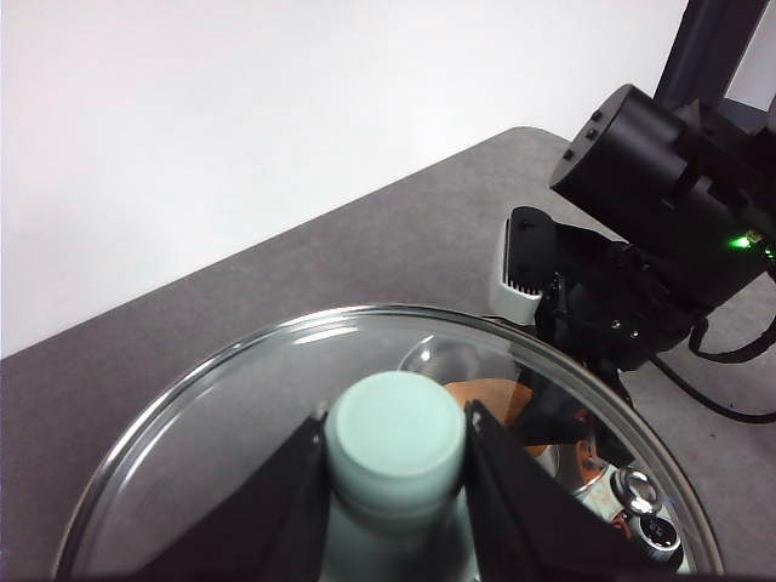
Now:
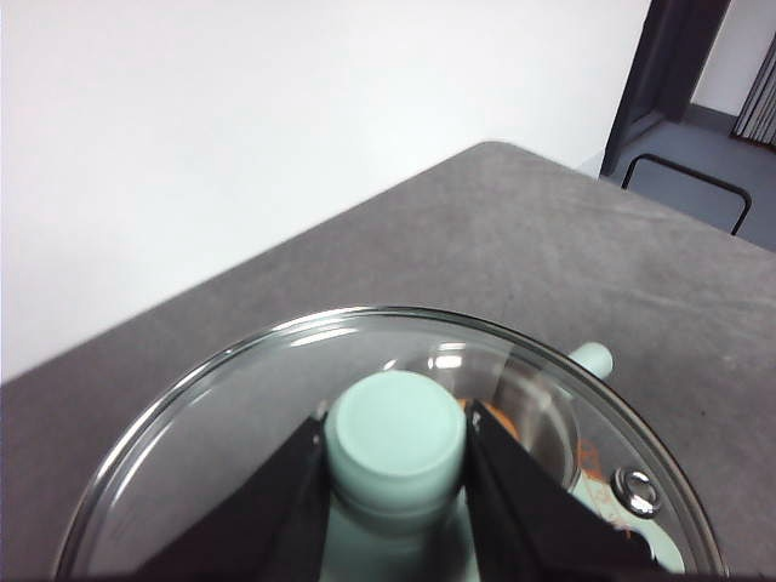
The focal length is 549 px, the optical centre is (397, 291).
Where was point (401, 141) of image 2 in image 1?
[435, 122]
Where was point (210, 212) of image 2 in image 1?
[245, 185]
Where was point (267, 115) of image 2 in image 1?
[305, 90]
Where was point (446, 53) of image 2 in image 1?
[484, 35]
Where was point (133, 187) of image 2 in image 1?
[174, 155]
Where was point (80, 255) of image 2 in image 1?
[120, 220]
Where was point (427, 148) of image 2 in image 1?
[459, 131]
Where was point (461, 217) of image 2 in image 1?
[491, 201]
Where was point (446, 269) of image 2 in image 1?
[476, 252]
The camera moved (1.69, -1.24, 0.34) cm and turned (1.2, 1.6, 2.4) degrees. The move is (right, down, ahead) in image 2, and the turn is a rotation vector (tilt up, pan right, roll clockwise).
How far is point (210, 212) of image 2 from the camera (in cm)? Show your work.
Same point in image 1: (245, 185)
Lens distortion: small
With the camera's turn undone = (245, 185) rotated by (-1.2, -1.6, -2.4) degrees = (225, 203)
Parallax in x = 225 - 210 = 15 px
Pixels from centre = 225 - 397 = -172 px
Depth = (focal length * move right - pixels from centre * move ahead) / parallax = (549 * 1.69 - (-172) * 0.34) / 15 = (927.81 - (-58.48)) / 15 = 986.29 / 15 = 65.8 cm
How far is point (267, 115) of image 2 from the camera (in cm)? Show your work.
Same point in image 1: (305, 90)
Lens distortion: small
With the camera's turn undone = (305, 90) rotated by (-1.2, -1.6, -2.4) degrees = (282, 106)
Parallax in x = 282 - 267 = 15 px
Pixels from centre = 282 - 397 = -115 px
Depth = (focal length * move right - pixels from centre * move ahead) / parallax = (549 * 1.69 - (-115) * 0.34) / 15 = (927.81 - (-39.1)) / 15 = 966.91 / 15 = 64.5 cm
